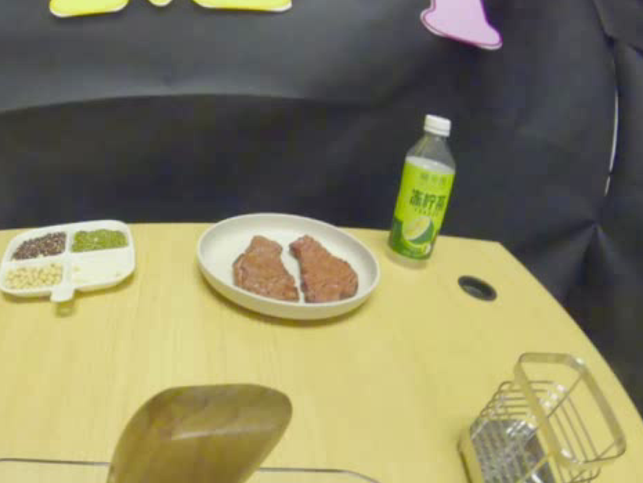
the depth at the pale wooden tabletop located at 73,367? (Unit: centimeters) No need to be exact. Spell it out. Thirty-two centimetres
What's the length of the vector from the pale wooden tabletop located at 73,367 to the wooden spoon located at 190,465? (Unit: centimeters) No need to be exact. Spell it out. Thirty-two centimetres
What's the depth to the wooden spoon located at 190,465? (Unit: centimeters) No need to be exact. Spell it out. Seven centimetres
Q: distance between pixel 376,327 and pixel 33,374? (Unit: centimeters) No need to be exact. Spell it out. Thirty-four centimetres
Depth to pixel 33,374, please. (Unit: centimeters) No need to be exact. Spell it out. Thirty centimetres
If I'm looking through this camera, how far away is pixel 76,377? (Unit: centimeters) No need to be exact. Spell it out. Thirty-one centimetres
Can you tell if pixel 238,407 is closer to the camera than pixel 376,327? Yep
